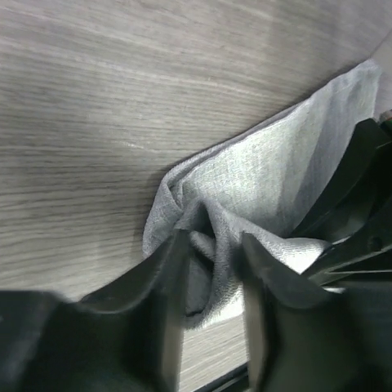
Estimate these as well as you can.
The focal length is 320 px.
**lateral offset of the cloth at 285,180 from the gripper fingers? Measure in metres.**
0.048 right

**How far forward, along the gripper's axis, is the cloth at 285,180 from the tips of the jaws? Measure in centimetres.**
6.7

